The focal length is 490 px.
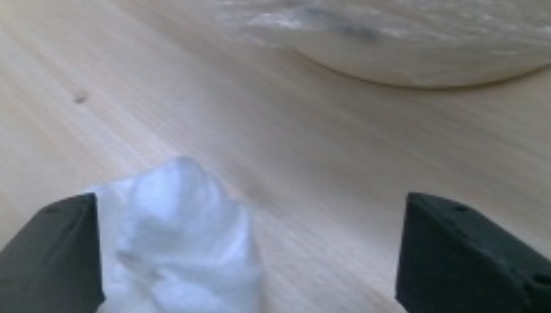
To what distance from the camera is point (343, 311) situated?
13.0 centimetres

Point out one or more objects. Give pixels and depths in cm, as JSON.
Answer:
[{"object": "crumpled white paper wad", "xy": [182, 264], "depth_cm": 11.1}]

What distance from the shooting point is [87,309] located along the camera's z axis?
83 mm

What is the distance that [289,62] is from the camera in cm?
17.7

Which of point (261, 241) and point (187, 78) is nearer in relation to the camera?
point (261, 241)

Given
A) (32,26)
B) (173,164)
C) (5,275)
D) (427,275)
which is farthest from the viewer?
(32,26)

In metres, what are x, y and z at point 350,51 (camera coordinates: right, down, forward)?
(0.023, -0.033, 0.161)

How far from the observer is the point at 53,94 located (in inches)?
6.95

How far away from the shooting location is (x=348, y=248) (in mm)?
139

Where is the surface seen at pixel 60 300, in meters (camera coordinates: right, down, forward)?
(-0.033, 0.022, 0.071)

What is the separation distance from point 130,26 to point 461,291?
0.518ft

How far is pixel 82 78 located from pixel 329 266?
114mm

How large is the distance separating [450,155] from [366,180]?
26 mm

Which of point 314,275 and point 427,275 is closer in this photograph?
point 427,275

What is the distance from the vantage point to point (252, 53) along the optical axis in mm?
180

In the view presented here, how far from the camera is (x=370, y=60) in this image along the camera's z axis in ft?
0.528

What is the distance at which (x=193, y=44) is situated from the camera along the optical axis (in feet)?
0.607

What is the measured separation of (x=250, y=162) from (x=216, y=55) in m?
0.048
